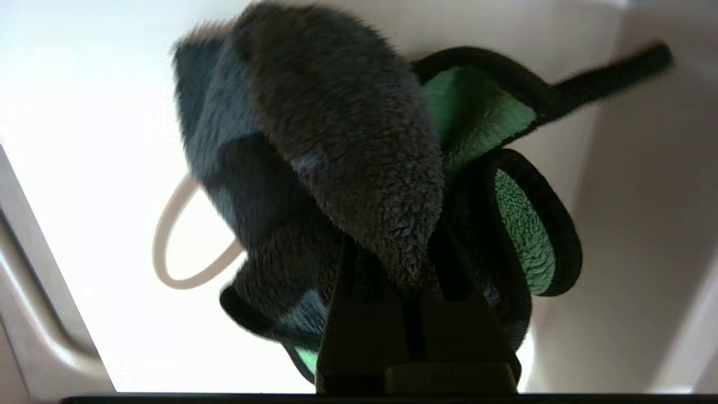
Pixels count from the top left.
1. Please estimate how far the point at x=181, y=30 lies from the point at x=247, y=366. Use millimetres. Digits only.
161
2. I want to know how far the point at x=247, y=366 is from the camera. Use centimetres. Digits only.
19.3
